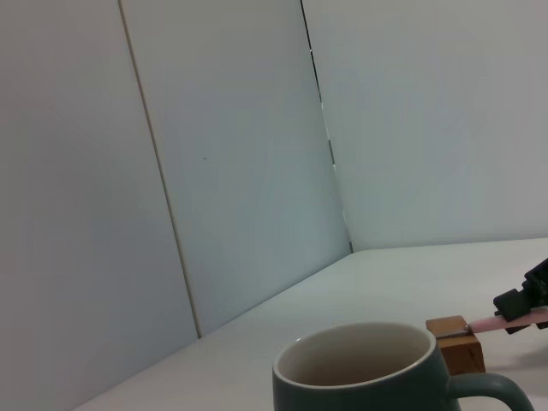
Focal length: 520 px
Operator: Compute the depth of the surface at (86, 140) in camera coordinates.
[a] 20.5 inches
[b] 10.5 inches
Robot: a
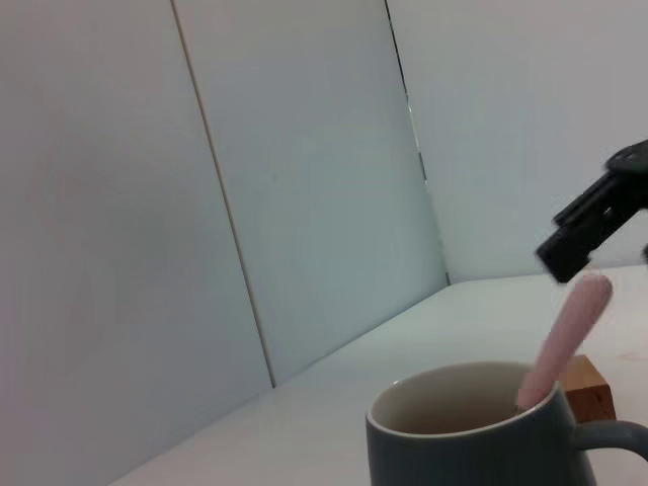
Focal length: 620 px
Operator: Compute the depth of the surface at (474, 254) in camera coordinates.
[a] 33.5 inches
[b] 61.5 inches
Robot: a
